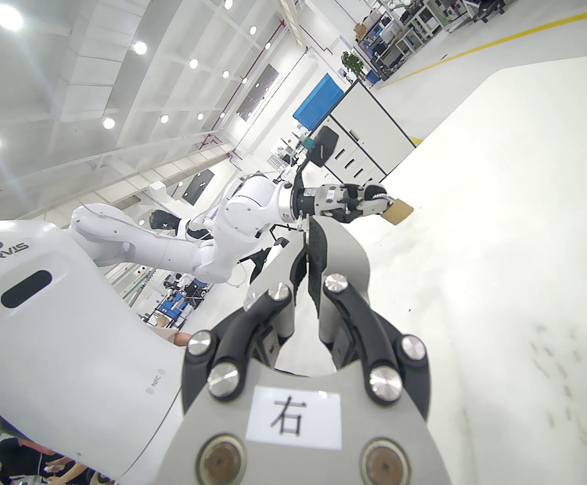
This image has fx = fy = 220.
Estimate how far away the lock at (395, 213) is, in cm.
34.3
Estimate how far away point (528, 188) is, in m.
0.247
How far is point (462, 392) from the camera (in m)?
0.182
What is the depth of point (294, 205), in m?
0.385
